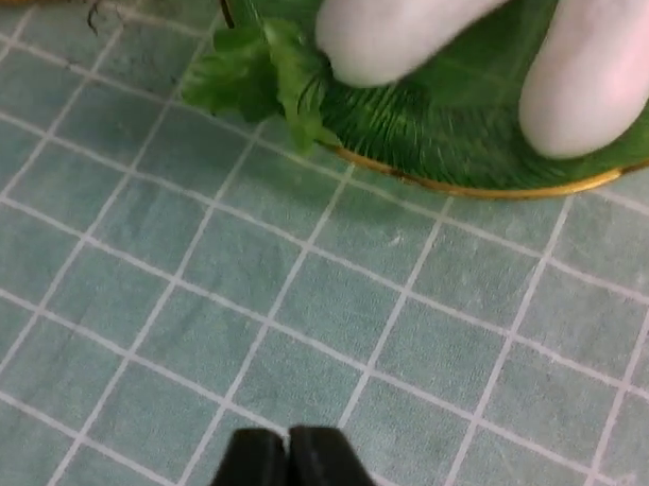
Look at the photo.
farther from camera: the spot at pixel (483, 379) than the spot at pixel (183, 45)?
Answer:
No
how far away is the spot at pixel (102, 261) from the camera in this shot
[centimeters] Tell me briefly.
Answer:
Close to 43.7 centimetres.
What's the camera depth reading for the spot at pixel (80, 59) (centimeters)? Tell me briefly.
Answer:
Depth: 49.0 centimetres.
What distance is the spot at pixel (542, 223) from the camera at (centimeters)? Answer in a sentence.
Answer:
It's 44.3 centimetres away.
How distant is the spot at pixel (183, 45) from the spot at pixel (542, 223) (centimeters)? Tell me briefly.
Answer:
Around 19.8 centimetres, point to point.
